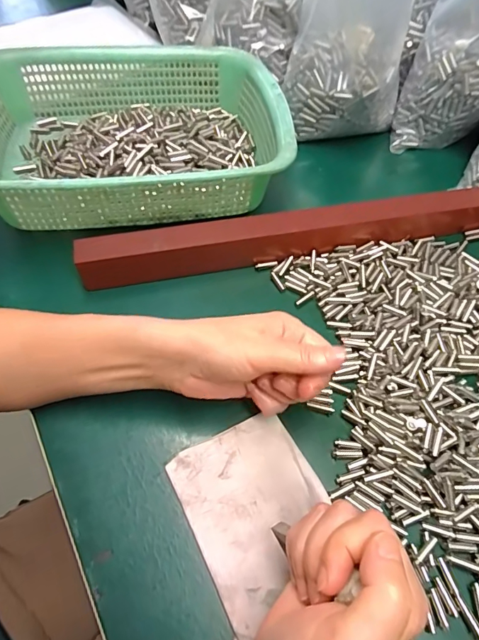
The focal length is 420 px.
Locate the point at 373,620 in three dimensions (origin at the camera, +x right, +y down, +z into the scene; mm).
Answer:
(50, 111, 152)

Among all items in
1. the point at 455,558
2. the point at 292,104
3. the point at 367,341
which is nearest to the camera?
the point at 455,558

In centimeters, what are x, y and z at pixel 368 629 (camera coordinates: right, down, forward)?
(4.8, 11.4, 15.1)

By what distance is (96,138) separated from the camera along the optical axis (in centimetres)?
42.9

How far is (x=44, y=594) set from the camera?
409mm

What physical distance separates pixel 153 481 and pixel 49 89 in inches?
16.86

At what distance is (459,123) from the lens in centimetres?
46.0

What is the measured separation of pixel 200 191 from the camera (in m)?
0.376

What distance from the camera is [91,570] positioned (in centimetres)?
25.6

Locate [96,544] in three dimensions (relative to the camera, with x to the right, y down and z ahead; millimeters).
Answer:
(-89, 140, 264)

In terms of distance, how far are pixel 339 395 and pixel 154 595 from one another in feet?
0.594

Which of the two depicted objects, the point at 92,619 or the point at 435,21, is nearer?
the point at 92,619

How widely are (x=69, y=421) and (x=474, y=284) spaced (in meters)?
0.350

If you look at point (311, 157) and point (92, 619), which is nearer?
point (92, 619)

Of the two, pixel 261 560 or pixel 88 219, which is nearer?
pixel 261 560

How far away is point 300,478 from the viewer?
282 mm

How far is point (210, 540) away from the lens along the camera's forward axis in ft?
0.860

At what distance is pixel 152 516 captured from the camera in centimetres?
27.3

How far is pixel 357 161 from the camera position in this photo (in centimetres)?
51.2

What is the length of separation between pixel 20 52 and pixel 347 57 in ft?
1.099

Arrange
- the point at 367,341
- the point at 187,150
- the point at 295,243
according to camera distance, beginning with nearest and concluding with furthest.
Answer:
the point at 367,341 < the point at 295,243 < the point at 187,150

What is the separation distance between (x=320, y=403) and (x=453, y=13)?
1.430ft

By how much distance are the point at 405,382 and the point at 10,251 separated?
1.266 feet
